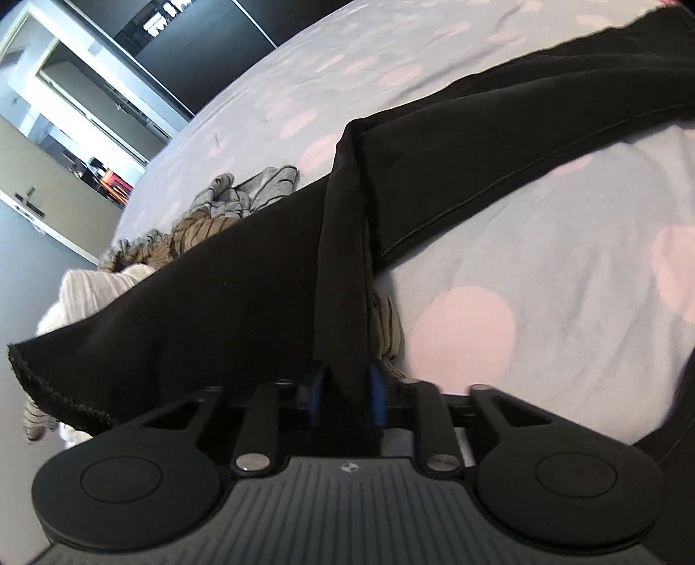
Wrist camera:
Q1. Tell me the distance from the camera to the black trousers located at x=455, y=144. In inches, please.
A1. 7.9 inches.

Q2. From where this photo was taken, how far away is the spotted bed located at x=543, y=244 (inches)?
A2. 6.2 inches.

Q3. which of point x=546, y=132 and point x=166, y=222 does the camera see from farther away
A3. Point x=166, y=222.

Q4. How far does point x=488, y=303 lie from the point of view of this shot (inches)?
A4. 6.3 inches.

